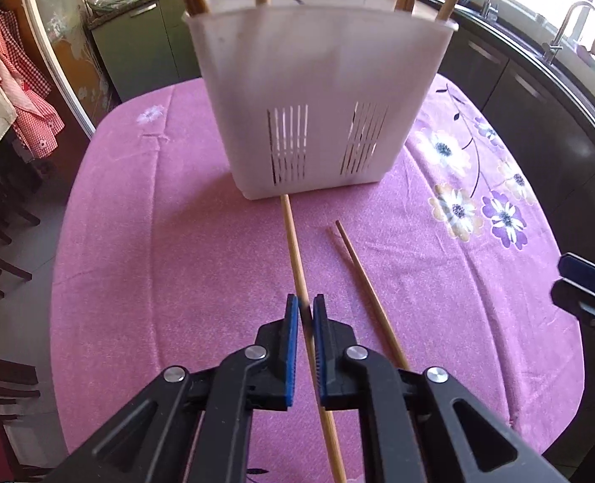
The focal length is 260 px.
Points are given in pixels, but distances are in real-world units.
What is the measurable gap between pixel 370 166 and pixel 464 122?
8.74 inches

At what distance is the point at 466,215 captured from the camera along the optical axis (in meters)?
0.22

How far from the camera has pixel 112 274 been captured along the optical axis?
189mm

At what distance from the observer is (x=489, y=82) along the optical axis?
20.68 inches

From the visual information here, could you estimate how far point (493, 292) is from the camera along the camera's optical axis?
183mm

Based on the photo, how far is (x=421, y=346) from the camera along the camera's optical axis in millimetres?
169

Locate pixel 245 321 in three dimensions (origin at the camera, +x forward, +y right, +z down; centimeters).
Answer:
(17.8, -3.8, 5.7)

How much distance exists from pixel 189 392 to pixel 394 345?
0.15m

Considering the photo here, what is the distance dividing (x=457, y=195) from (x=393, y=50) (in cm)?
17.8

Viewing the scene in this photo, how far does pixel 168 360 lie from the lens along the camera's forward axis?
163 mm

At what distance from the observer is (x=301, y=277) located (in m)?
0.14

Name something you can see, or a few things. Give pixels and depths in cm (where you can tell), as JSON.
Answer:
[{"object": "dark chopstick", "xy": [362, 275], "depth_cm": 18.9}, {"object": "pale chopstick", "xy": [296, 253]}, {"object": "white holder", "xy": [319, 102], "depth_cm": 13.2}]

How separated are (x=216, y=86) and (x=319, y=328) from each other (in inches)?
4.89

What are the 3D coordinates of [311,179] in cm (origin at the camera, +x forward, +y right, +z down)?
(20.4, 1.1, -5.0)

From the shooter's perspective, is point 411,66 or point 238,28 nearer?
point 238,28

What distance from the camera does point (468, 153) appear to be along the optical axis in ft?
0.83

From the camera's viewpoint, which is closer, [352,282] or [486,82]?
[352,282]

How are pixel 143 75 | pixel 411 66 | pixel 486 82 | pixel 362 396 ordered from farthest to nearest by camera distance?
pixel 143 75, pixel 486 82, pixel 411 66, pixel 362 396
